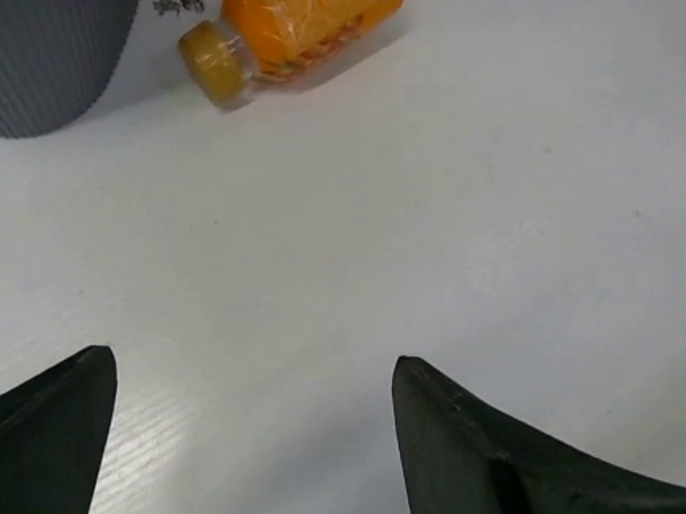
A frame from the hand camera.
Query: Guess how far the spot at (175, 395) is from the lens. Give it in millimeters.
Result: 299 millimeters from the camera.
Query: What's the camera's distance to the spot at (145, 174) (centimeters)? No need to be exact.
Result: About 33 centimeters from the camera.
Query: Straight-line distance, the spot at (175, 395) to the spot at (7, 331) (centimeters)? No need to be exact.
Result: About 9 centimeters, straight-line.
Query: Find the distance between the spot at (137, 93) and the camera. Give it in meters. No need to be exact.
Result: It's about 0.35 meters away.
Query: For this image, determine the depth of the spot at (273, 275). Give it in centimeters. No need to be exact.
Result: I'd say 33 centimeters.
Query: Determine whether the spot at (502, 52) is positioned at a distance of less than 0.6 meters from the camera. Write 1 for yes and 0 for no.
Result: 1
